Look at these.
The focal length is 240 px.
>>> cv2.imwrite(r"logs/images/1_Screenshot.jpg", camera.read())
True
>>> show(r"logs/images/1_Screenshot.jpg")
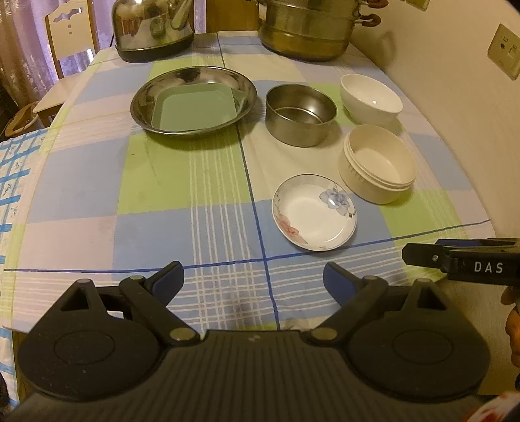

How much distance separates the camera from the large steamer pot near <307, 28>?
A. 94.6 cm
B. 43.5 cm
B
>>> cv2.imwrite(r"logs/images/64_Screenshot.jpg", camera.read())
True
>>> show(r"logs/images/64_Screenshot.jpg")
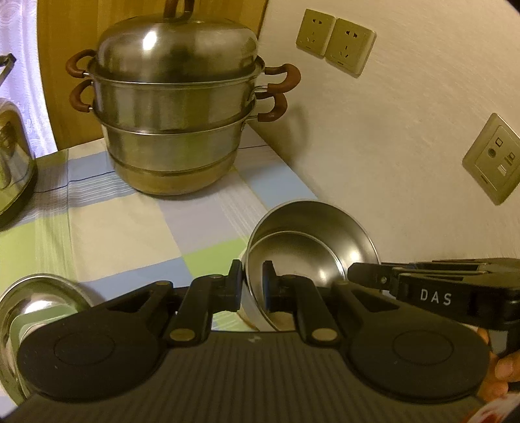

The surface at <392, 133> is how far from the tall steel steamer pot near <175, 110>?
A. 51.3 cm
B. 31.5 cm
B
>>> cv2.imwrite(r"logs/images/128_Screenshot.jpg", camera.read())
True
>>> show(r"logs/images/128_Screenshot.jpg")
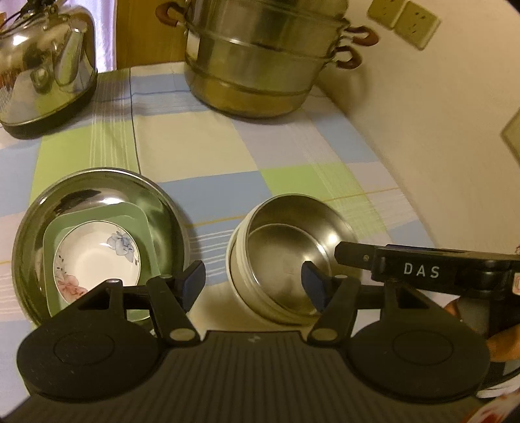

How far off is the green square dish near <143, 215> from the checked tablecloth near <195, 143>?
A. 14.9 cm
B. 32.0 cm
A
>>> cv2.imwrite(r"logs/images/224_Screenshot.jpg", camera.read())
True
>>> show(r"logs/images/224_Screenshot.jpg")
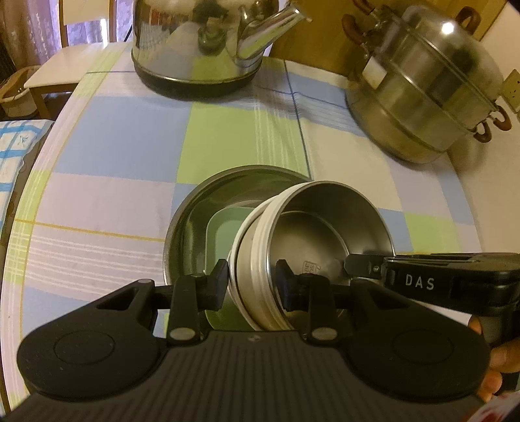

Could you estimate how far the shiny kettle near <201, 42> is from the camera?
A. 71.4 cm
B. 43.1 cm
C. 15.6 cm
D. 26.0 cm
D
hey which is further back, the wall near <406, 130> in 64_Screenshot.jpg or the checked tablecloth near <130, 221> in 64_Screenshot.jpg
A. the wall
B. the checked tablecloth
B
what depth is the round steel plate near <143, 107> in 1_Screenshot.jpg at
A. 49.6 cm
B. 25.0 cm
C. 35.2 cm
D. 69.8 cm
C
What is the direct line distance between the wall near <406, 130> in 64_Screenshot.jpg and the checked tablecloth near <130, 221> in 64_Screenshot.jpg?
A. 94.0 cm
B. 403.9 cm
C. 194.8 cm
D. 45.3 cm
D
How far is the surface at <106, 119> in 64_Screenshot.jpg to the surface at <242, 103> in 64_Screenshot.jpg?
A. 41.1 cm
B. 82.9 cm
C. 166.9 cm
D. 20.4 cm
D
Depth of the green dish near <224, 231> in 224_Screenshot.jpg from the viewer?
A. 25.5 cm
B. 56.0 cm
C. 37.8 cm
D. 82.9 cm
A
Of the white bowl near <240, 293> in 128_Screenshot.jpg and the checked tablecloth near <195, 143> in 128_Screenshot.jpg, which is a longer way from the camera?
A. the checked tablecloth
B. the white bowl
A
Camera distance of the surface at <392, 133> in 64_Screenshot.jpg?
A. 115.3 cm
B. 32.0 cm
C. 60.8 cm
B
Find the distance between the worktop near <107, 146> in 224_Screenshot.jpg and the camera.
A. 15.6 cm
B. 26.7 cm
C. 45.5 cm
B
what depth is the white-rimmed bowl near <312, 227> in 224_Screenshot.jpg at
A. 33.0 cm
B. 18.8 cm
B
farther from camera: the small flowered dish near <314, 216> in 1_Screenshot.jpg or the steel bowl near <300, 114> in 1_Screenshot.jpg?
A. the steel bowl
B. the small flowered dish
A
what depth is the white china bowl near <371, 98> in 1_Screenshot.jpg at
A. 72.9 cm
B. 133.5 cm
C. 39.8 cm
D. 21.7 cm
C
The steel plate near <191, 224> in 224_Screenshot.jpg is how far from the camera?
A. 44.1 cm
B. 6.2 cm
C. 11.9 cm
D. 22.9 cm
D
